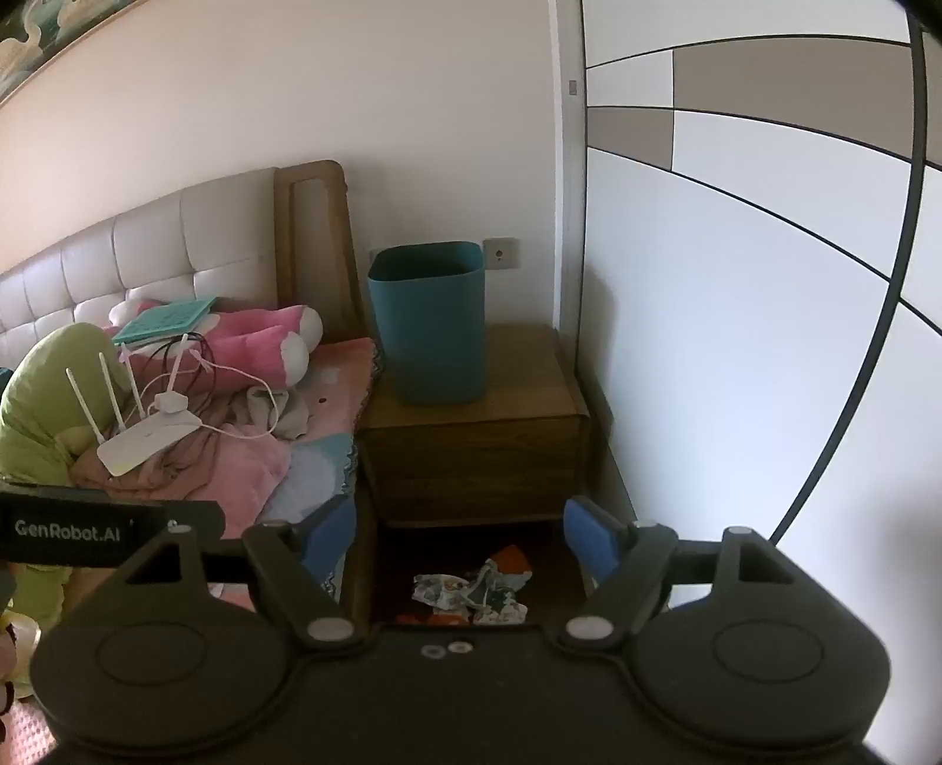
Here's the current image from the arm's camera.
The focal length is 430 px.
The tall teal bin at pixel (427, 290) measures 19.8 cm across.
From the camera's viewpoint, the closer of the wall switch plate at pixel (501, 253) and the nightstand at pixel (501, 458) is the nightstand.
Of the two, the tall teal bin at pixel (427, 290) and the padded headboard at pixel (221, 237), the farther is the padded headboard.
